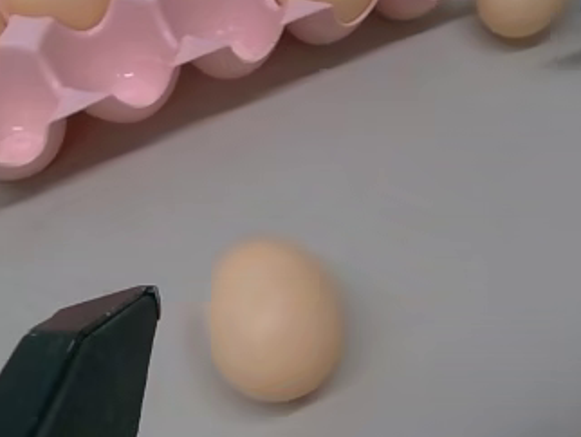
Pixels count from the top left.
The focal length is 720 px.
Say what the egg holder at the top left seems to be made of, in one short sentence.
It seems to be made of glossy plastic.

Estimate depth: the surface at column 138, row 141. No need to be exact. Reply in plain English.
The surface at column 138, row 141 sits about 28 centimetres away.

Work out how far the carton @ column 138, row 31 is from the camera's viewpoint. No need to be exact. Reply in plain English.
It's roughly 28 centimetres from the lens.

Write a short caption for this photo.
Eggs beside a tray

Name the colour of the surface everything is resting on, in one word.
Grey

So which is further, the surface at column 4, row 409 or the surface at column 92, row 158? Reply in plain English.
The surface at column 92, row 158, I'd say.

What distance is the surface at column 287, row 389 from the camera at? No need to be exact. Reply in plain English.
19 centimetres or so.

